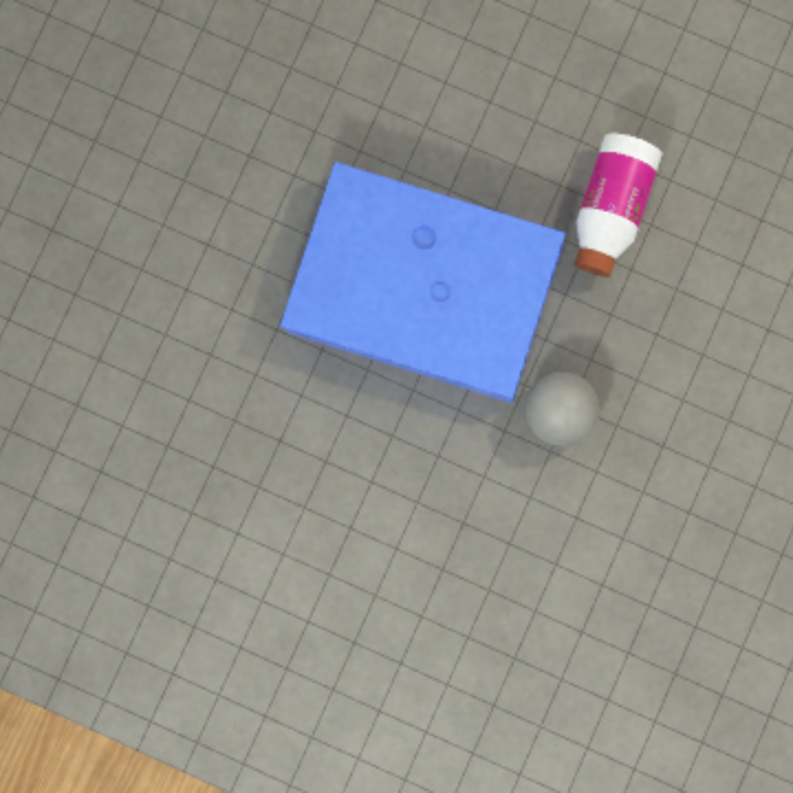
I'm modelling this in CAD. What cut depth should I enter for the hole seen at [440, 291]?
Roughly 0.4 centimeters.
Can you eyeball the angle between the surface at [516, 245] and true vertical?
Roughly 90 degrees.
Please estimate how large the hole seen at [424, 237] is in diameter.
Roughly 1.9 centimeters.
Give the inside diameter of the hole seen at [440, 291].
Roughly 1.6 centimeters.
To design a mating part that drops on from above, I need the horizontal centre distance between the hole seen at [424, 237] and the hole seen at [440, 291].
Roughly 4.4 centimeters.
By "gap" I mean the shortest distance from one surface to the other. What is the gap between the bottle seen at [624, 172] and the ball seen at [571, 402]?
Roughly 8.3 centimeters.
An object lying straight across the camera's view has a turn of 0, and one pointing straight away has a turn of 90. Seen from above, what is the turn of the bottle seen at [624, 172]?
Roughly 71 degrees.
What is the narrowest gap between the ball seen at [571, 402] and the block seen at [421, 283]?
Roughly 1.0 centimeters.
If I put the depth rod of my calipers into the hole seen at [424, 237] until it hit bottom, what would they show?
Roughly 0.5 centimeters.
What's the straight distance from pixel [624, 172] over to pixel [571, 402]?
Roughly 18.2 centimeters.
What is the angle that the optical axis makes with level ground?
Roughly 82 degrees.
